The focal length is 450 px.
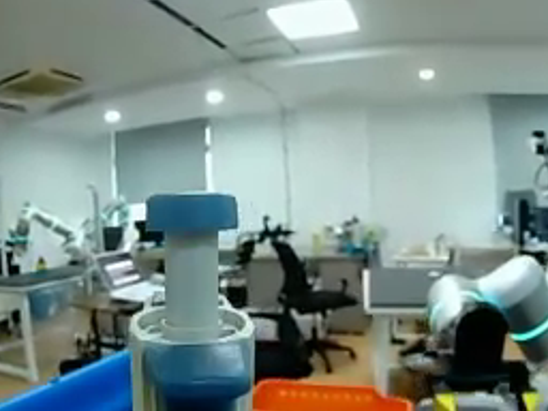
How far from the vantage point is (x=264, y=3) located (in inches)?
119.01

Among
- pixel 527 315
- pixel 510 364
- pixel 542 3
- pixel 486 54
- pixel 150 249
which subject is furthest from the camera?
pixel 150 249

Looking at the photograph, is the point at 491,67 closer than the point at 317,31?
No

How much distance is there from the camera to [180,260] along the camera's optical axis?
0.08 metres

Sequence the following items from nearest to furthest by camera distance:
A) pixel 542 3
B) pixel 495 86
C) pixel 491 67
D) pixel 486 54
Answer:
pixel 542 3, pixel 486 54, pixel 491 67, pixel 495 86

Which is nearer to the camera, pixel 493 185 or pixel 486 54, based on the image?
pixel 486 54

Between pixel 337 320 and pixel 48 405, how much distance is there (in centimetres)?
405.8

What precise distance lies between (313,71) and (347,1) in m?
1.37

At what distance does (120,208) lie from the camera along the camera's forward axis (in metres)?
3.73

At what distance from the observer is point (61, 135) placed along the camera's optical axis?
5.66 metres

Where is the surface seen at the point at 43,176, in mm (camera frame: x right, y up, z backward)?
(-2924, 424, -5317)

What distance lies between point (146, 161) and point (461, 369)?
591.1 centimetres

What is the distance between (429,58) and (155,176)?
3.81 m

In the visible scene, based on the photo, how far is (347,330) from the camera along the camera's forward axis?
4185mm

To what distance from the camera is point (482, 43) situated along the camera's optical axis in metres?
3.64

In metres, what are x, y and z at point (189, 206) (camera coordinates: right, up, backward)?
(-0.015, 0.000, -0.082)

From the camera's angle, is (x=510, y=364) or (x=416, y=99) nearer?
(x=510, y=364)

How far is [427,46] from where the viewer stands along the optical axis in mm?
3755

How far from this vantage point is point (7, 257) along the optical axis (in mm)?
4601

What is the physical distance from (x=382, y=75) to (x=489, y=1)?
5.657 ft

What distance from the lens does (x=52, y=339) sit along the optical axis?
386.0cm

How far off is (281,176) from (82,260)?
314.6 centimetres

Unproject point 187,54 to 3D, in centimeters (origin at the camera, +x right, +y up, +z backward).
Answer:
(-73.5, 137.4, -390.3)
